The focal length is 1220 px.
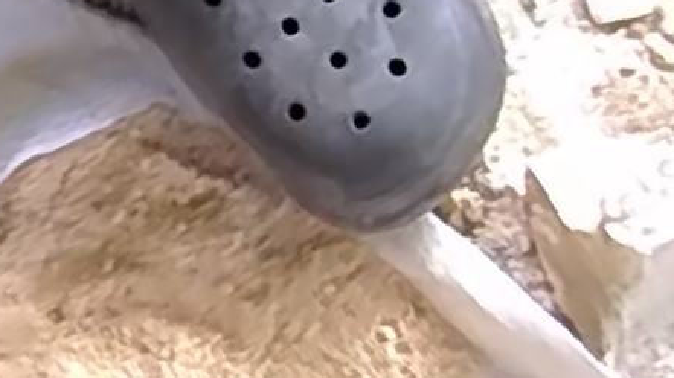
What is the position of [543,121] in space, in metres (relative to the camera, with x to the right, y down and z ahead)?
(0.086, -0.029, 0.530)

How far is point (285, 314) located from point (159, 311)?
2.11 inches

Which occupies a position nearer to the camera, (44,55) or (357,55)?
(357,55)

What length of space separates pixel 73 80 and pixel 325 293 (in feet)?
0.469

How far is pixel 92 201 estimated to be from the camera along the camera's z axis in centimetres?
51.8

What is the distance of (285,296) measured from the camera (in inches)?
19.54

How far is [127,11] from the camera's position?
543 millimetres

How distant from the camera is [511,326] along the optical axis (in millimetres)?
482

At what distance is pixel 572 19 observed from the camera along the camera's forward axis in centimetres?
54.6

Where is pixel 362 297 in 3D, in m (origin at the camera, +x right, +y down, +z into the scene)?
(0.010, 0.044, 0.497)

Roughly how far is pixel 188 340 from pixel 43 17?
0.525ft

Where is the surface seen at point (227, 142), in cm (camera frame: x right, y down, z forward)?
(-4.6, -2.0, 51.6)

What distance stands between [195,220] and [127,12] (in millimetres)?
106

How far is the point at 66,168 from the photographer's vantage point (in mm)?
516

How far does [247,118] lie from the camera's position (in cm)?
46.9

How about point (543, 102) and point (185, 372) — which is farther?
point (543, 102)

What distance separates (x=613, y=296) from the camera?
466 millimetres

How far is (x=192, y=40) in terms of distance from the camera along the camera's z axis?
1.549 ft

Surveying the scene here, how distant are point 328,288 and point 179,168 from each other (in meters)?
0.081

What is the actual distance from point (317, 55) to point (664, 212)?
13.6cm
